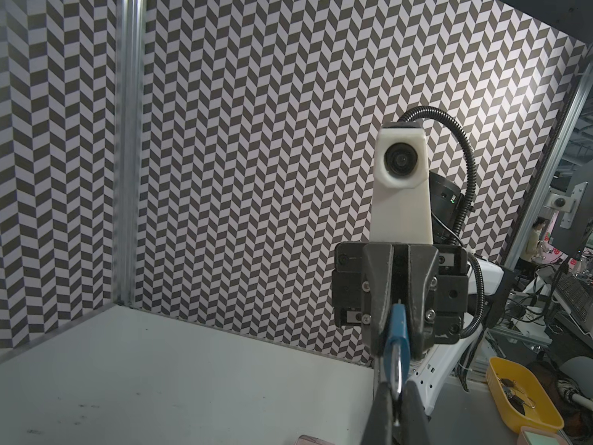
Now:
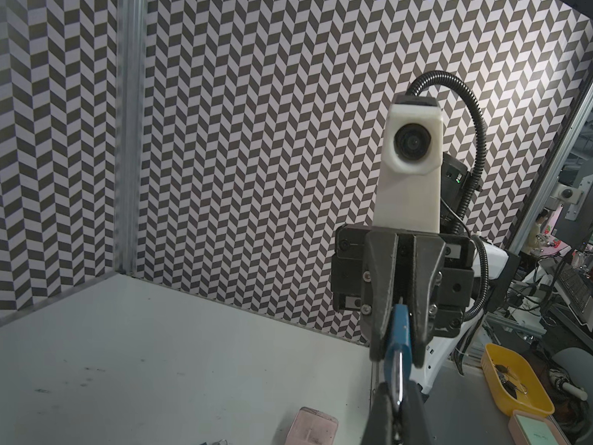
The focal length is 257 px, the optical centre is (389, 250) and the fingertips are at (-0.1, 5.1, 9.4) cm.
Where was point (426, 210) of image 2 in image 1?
[418, 223]
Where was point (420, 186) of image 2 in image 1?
[411, 199]
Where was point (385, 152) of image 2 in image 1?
[377, 168]
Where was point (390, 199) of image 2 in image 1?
[384, 213]
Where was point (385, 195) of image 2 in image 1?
[380, 209]
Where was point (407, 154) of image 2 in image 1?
[397, 170]
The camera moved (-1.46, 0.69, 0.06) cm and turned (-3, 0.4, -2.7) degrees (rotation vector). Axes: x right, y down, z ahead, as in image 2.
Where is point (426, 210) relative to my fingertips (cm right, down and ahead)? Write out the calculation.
In image 1: (418, 223)
Lens distortion: small
With the camera's turn undone = (418, 223) rotated by (3, -0.4, 2.7) degrees = (418, 211)
Disparity in x = 418 - 426 = -8 px, too small to triangulate
Depth: about 18.3 cm
Right of the camera: about 2.6 cm
Down from the camera: about -2.7 cm
Offset = (right, down, depth) - fingertips = (2.6, -2.7, 18.3) - (-0.1, 5.1, 9.4) = (2.7, -7.8, 8.9) cm
Between the fingers? no
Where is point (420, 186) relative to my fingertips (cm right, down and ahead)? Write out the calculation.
In image 1: (411, 199)
Lens distortion: small
With the camera's turn undone = (411, 199) rotated by (3, -0.4, 2.7) degrees = (412, 186)
Disparity in x = 412 - 420 = -8 px, too small to triangulate
Depth: about 17.5 cm
Right of the camera: about 2.1 cm
Down from the camera: about -4.1 cm
Offset = (right, down, depth) - fingertips = (2.1, -4.1, 17.5) - (-0.1, 5.1, 9.4) = (2.2, -9.2, 8.1) cm
Between the fingers? no
